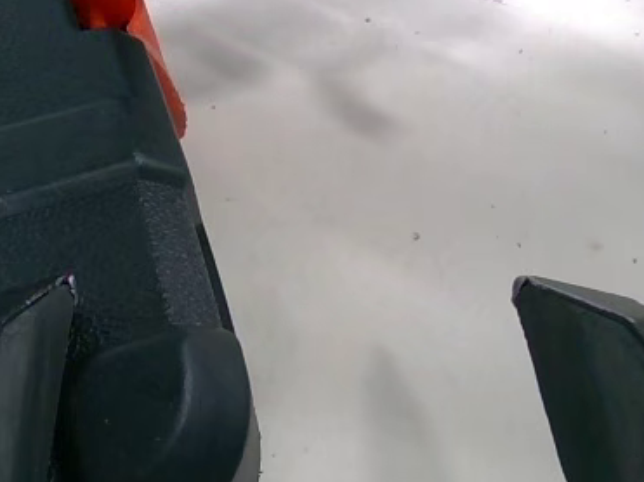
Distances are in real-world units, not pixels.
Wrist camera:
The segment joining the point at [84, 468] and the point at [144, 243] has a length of 39 millimeters.
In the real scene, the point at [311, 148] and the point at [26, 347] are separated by 124 millimeters, point to point.
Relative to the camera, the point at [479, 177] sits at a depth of 192 millimeters.
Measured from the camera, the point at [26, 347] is 77 millimeters away.
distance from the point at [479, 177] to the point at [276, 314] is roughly 70 millimeters
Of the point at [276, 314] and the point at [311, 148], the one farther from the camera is the point at [311, 148].
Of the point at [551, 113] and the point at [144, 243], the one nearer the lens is the point at [144, 243].
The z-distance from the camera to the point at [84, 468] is 87 millimeters.
